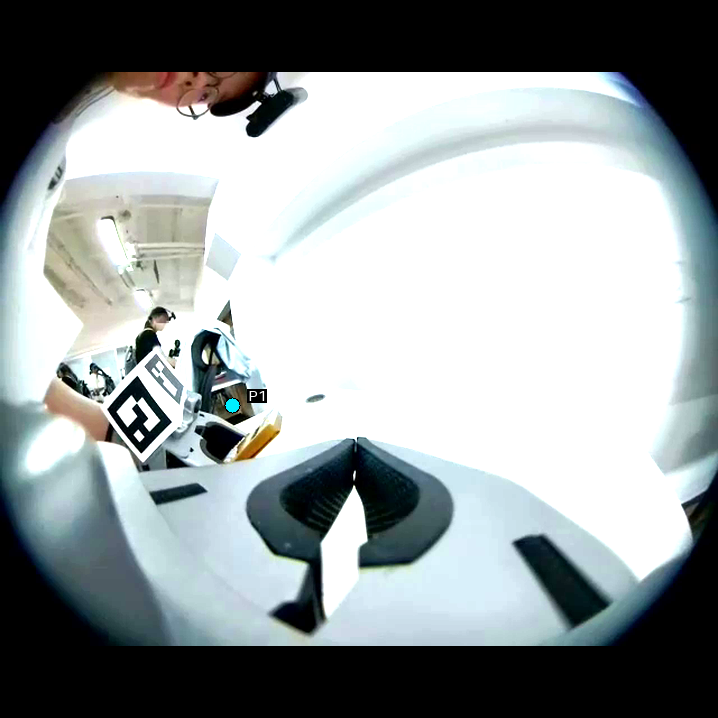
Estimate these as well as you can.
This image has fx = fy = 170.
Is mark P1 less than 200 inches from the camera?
Yes
